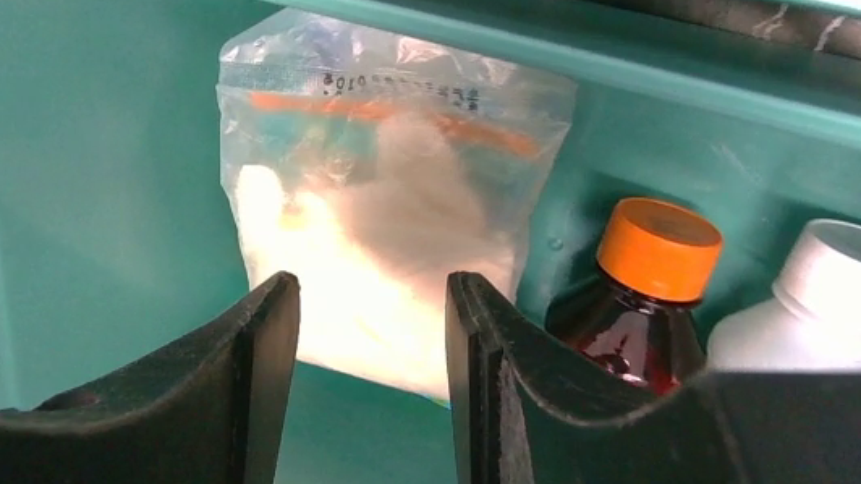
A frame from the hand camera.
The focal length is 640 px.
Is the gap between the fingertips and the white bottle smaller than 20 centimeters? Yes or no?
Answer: yes
